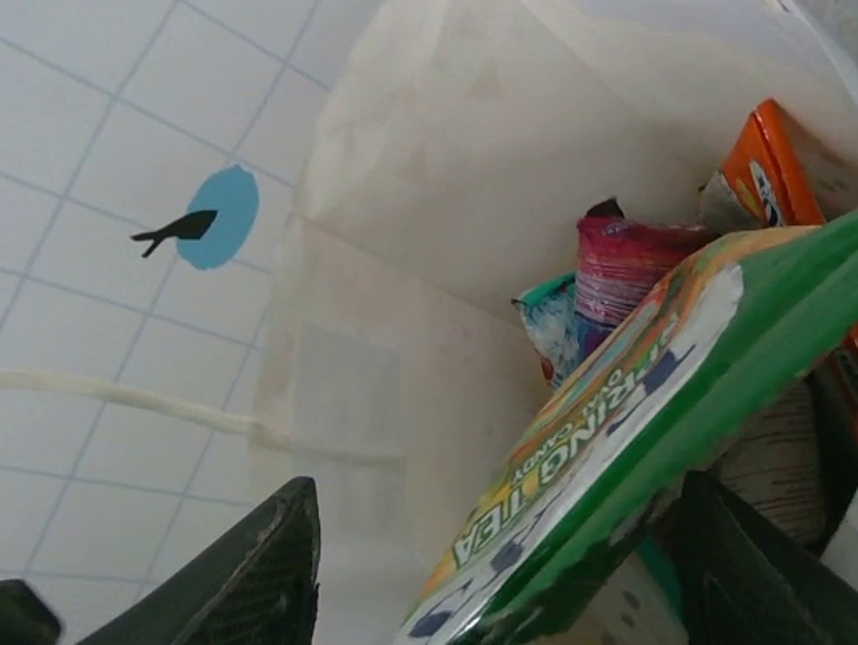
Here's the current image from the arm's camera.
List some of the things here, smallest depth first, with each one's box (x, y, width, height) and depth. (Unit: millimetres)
1. pink plastic packet: [574, 199, 142, 162]; 215 mm
2. blue plastic packet: [514, 272, 65, 117]; 246 mm

